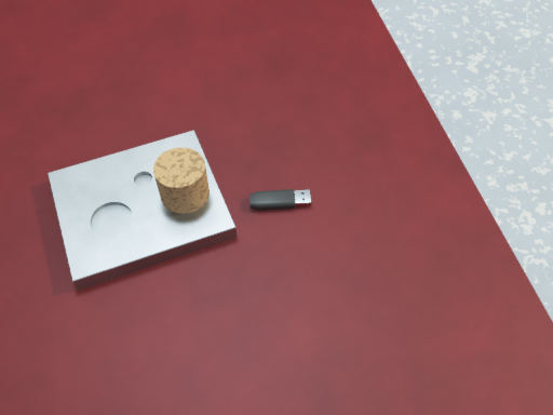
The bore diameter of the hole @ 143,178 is 0.014 m.
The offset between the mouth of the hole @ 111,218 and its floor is 0.003 m.
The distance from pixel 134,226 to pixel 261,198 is 0.094 m.
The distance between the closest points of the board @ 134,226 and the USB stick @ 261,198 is 0.017 m.
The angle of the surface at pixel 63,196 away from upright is 90 degrees.
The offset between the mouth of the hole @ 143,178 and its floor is 0.004 m.
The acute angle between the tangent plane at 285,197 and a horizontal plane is 2 degrees.
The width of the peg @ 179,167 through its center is 0.036 m.
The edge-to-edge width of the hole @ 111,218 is 0.030 m.
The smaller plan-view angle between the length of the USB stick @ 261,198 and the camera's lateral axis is 4 degrees.
